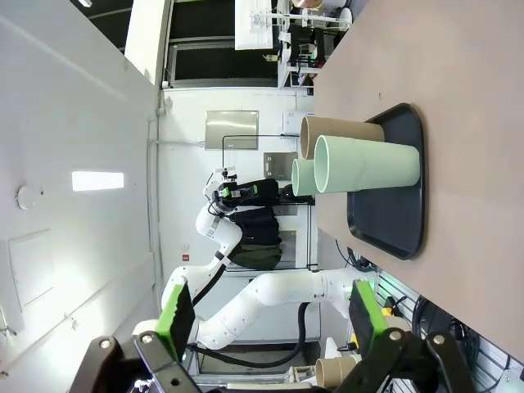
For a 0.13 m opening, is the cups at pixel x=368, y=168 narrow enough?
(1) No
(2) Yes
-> 2
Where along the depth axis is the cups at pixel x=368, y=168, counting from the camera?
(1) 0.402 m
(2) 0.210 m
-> 1
